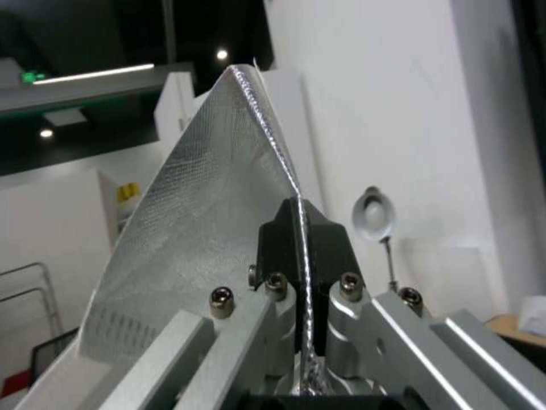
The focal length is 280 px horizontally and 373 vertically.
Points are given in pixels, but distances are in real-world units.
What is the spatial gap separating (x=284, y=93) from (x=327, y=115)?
0.24 metres

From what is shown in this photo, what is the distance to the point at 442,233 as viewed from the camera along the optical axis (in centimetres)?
86.5

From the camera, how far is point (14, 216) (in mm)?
2724

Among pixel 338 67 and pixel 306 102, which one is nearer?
pixel 338 67

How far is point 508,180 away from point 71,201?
360.1 centimetres

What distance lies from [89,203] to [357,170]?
3071mm

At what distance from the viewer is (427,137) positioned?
83.8cm

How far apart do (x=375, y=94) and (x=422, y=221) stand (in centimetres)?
36.9

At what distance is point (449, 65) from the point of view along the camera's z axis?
0.74 meters

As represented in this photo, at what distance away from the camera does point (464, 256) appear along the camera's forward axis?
31.93 inches

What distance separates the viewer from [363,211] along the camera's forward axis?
32.15 inches

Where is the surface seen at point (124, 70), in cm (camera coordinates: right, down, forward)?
(-197.3, -135.8, 358.9)

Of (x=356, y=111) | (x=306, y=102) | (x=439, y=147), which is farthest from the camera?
(x=306, y=102)

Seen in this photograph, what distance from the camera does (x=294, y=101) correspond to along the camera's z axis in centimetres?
134.5

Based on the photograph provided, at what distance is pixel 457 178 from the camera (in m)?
0.80

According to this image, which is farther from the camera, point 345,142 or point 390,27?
point 345,142

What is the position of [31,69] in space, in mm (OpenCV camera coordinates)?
(-2828, -1210, 3158)

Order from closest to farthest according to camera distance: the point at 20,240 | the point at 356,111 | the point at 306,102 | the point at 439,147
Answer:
the point at 439,147, the point at 356,111, the point at 306,102, the point at 20,240

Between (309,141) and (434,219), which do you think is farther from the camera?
(309,141)

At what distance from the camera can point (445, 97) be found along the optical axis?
2.519ft

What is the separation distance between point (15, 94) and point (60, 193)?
1131mm

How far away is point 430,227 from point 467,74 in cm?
35.9

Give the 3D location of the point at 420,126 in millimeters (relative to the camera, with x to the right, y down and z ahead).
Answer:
(456, -190, 851)
